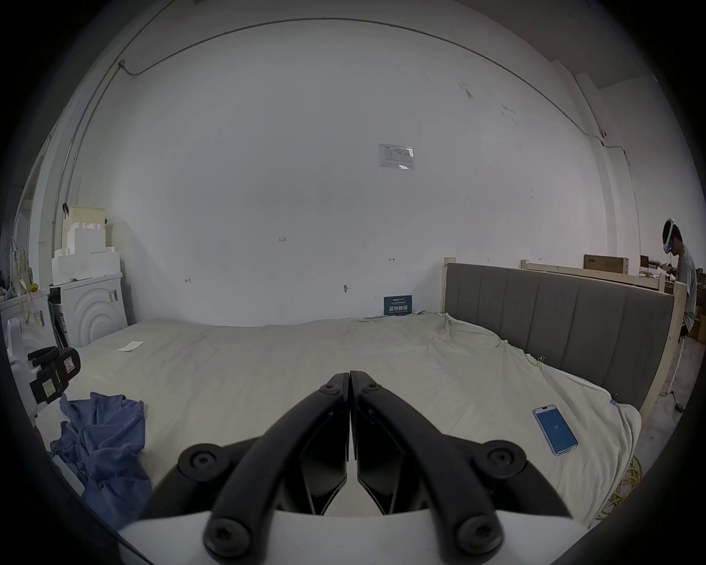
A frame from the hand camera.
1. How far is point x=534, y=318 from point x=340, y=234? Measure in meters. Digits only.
0.978
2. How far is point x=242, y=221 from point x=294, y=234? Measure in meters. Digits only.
0.317
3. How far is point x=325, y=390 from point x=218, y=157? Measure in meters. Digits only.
1.435
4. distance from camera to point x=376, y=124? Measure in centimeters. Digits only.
105.1
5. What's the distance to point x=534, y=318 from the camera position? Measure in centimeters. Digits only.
50.9
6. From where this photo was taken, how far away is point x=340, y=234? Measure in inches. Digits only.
44.0
